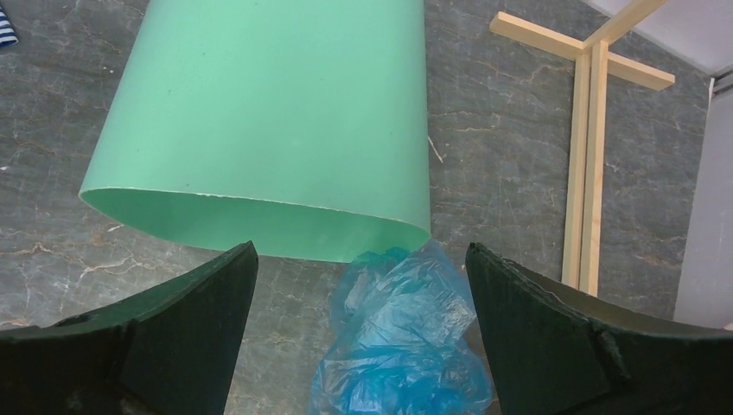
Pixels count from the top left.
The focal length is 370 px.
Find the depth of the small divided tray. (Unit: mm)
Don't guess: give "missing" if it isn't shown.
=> missing
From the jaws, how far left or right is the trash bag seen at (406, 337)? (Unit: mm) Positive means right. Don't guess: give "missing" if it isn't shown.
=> +32
